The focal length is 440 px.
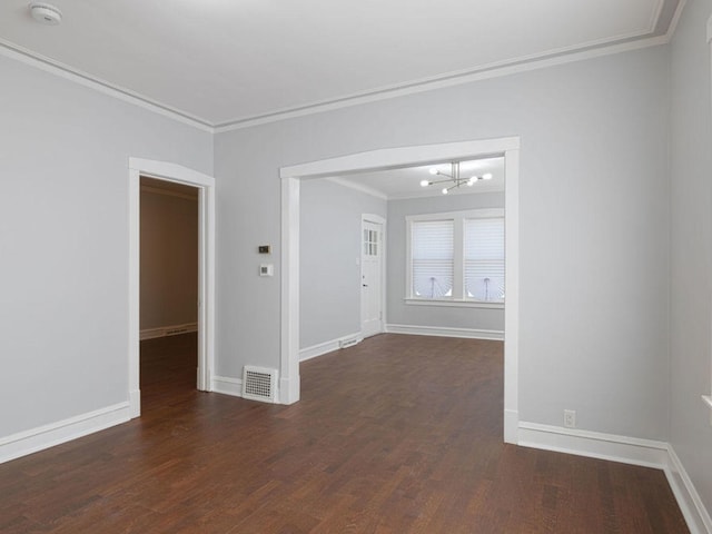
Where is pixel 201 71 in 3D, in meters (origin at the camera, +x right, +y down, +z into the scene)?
(-1.21, -1.53, 3.45)

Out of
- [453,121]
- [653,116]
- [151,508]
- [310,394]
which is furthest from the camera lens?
[310,394]

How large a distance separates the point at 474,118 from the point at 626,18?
111 cm

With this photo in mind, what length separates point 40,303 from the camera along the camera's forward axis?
3225mm

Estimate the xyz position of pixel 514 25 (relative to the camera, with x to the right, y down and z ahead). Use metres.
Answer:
(1.00, -1.53, 2.79)

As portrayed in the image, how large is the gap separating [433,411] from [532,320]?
1360mm

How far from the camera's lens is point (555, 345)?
317 centimetres

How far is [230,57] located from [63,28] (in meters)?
1.03

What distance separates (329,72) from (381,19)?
0.84 meters

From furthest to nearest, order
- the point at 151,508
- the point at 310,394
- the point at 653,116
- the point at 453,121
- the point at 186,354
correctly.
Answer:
the point at 186,354 → the point at 310,394 → the point at 453,121 → the point at 653,116 → the point at 151,508

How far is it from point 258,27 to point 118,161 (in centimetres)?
184

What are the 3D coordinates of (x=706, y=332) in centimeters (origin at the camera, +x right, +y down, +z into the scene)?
(164, 30, 206)

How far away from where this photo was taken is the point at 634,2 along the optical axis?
2.54 meters

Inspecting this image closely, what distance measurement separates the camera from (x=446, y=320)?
8.43 metres

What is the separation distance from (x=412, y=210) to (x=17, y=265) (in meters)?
6.77

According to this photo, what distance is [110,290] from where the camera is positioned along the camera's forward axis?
12.2ft

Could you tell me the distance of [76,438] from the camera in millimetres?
3406

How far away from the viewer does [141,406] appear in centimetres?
418

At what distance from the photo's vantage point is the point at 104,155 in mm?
3678

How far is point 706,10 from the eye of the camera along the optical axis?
205 cm

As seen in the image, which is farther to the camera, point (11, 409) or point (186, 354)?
point (186, 354)

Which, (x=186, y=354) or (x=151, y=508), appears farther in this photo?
(x=186, y=354)

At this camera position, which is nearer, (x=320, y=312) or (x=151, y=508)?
(x=151, y=508)
